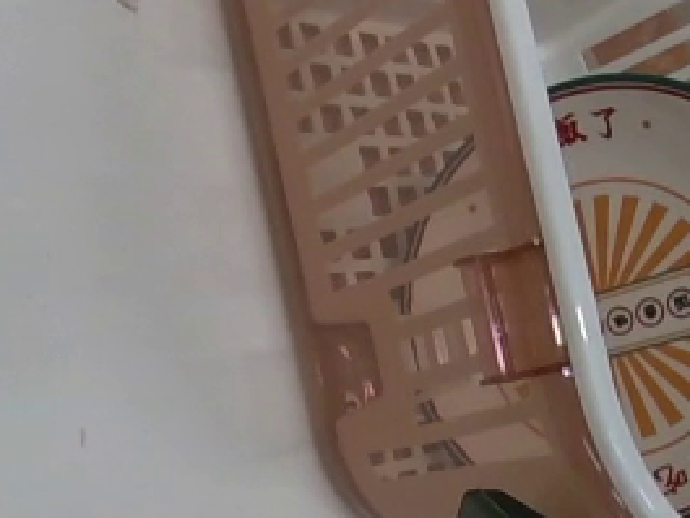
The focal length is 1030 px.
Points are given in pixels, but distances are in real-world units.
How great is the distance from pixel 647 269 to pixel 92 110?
247mm

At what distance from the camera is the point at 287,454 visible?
460mm

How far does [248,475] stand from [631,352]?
0.572 ft

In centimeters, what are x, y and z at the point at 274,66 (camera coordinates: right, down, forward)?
(-3.4, -8.7, 48.4)

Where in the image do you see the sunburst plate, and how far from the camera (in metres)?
(667,313), 0.453 metres

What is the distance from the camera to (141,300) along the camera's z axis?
0.43m

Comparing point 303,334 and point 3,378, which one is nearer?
point 3,378

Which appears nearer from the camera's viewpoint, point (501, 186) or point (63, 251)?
point (501, 186)

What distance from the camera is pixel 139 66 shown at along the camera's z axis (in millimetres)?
463

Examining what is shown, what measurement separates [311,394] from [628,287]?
0.15 metres

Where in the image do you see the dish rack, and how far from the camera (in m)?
(509, 40), 0.371 m

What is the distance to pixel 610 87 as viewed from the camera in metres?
0.46

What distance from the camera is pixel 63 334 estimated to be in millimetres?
395

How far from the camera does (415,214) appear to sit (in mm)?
410

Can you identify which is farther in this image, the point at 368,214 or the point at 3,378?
the point at 368,214

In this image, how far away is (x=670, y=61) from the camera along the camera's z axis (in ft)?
2.15

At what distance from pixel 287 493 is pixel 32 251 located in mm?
157

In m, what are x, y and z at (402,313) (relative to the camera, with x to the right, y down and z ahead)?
(0.022, 0.023, 0.418)

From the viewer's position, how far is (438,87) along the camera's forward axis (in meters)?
0.40
